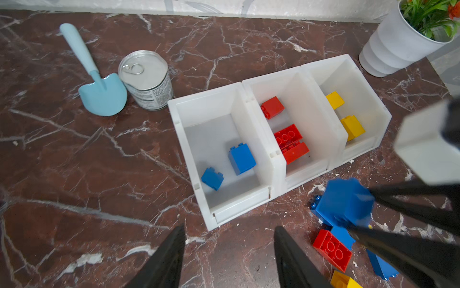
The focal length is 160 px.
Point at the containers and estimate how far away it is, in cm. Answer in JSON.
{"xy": [273, 159], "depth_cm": 23.0}
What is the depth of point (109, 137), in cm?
28.5
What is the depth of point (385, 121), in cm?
29.4
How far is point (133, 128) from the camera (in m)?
0.296
